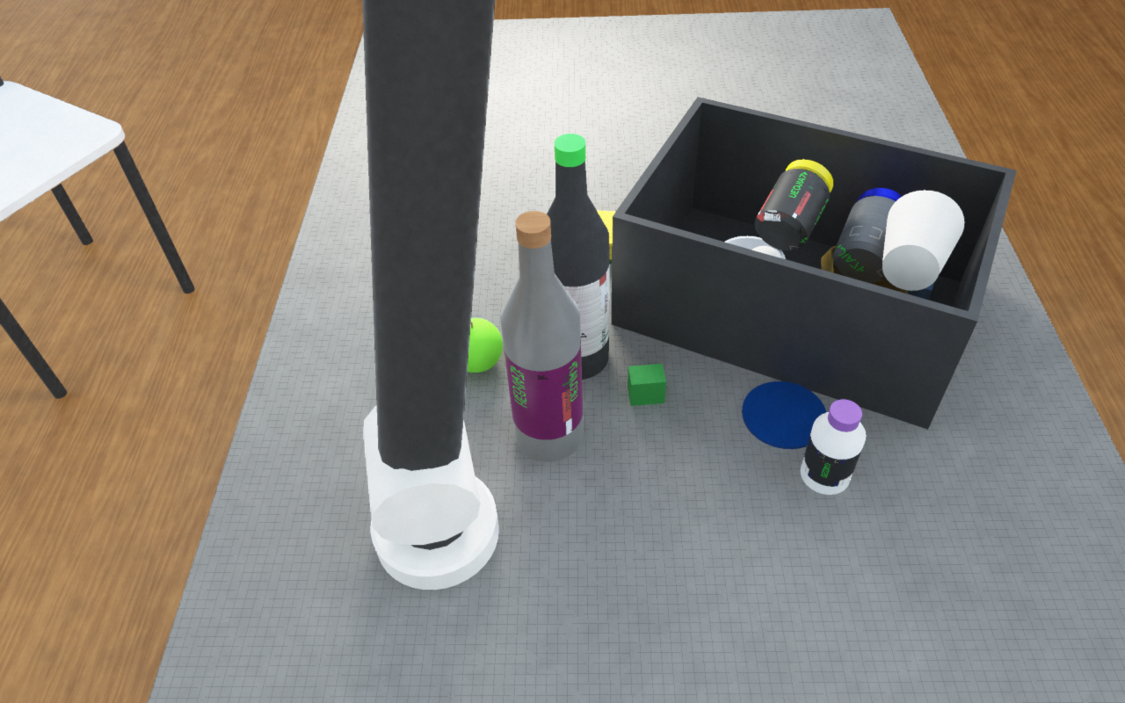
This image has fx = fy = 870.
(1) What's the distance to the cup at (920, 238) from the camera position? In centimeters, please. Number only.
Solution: 87.8
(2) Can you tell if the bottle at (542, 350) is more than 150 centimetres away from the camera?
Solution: Nope
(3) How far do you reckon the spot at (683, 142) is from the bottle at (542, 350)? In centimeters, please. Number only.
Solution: 40.5
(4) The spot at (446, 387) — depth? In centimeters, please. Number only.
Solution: 67.6
